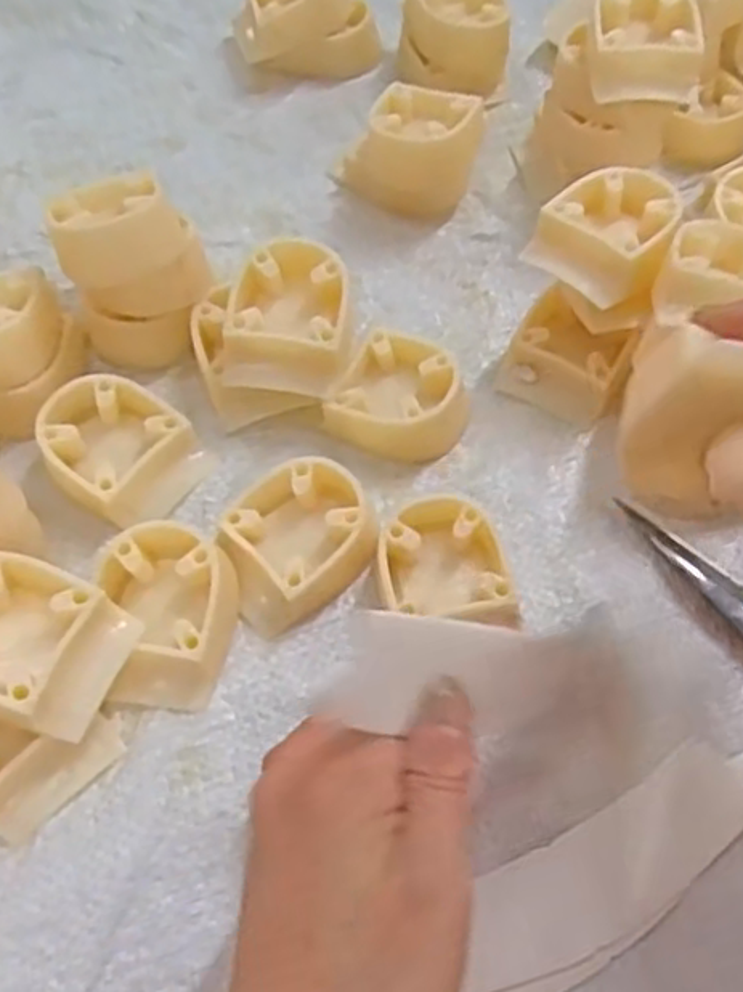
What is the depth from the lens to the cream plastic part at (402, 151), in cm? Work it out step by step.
Opposite edges: (435, 89), (396, 214)
True size across the view ≈ 6.0 cm
Apparent size = √((435 - 396)² + (214 - 89)²) = 131 px
Focal length ≈ 980 px
Depth = focal length × true size / apparent size = 980 × 6.0 / 131 = 44.9 cm
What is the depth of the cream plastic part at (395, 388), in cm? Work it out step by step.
Opposite edges: (345, 372), (464, 432)
True size across the view ≈ 5.4 cm
Apparent size = √((464 - 345)² + (432 - 372)²) = 133 px
Depth = focal length × true size / apparent size = 980 × 5.4 / 133 = 39.8 cm
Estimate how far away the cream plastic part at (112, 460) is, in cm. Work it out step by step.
Opposite edges: (56, 390), (178, 503)
True size across the view ≈ 6.3 cm
Apparent size = √((178 - 56)² + (503 - 390)²) = 166 px
Depth = focal length × true size / apparent size = 980 × 6.3 / 166 = 37.2 cm
